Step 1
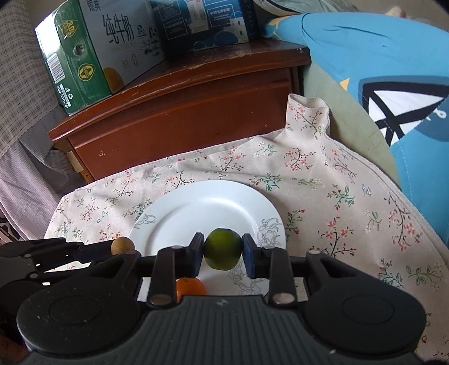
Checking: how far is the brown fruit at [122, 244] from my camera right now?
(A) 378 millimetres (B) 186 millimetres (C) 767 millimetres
B

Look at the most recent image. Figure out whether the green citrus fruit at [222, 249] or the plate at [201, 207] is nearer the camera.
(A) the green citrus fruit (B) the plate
A

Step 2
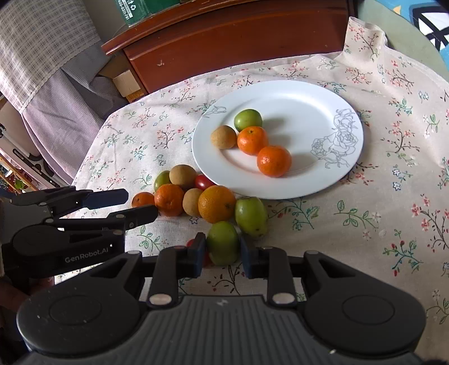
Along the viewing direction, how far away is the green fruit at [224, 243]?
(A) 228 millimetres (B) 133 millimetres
B

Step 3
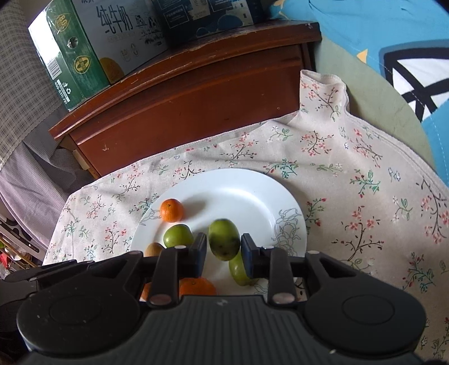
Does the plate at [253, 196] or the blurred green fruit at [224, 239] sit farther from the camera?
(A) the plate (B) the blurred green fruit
A

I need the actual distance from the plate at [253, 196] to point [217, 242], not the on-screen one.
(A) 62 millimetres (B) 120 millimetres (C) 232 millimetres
B

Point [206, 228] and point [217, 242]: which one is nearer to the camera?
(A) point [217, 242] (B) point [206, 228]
A

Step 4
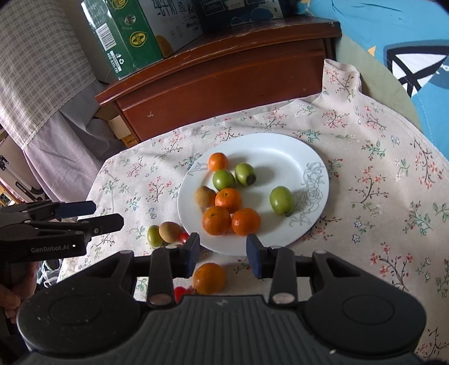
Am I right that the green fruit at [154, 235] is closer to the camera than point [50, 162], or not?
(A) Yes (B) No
A

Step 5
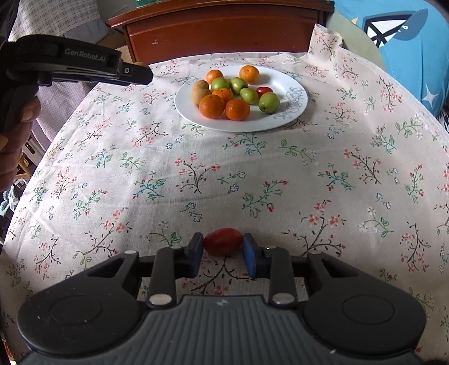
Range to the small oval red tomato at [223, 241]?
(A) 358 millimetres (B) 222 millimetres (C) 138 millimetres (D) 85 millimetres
C

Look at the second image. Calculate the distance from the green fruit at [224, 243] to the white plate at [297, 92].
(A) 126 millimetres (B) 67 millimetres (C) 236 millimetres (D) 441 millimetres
C

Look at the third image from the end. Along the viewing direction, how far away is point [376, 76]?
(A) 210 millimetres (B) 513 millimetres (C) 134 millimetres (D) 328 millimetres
C

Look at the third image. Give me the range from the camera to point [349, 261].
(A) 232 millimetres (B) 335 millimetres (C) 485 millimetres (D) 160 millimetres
D

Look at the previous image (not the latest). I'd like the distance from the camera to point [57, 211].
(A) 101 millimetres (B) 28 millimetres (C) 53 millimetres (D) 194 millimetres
D

